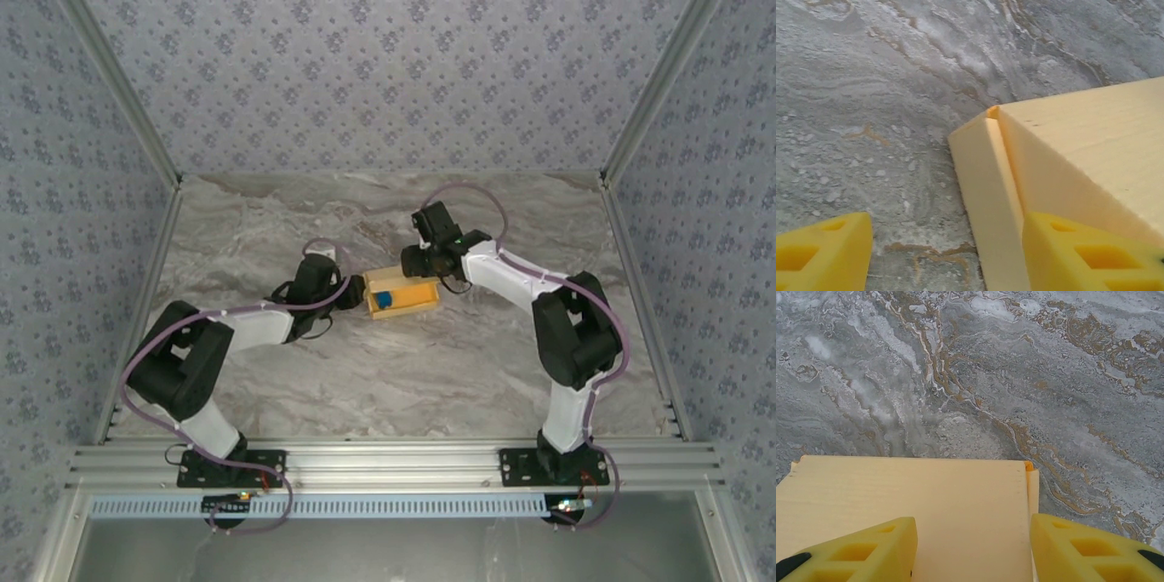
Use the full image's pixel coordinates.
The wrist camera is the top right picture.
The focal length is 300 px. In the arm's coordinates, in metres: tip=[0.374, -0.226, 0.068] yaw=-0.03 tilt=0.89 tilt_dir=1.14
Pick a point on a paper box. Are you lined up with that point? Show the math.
Paper box: at (1092, 154)
Spot straight below the gripper: (898, 228)
Gap right in the image ≈ 0.047 m
Gap up in the image ≈ 0.024 m
Image right, in the arm's axes = (cos(yaw), sin(yaw)) = (cos(-0.03), sin(-0.03)) = (1.000, -0.030)
Image up, in the arm's axes = (-sin(yaw), cos(yaw)) = (0.030, 1.000)
Move = gap right * image right + gap up * image up = 0.047 * (1.000, -0.030) + 0.024 * (0.030, 1.000) = (0.048, 0.023) m
New position = tip + move = (0.374, -0.226) + (0.048, 0.023) = (0.422, -0.203) m
Distance to move = sqrt(0.048^2 + 0.023^2) = 0.053 m
Lined up (within 0.02 m)? 0.053 >= 0.02, so no
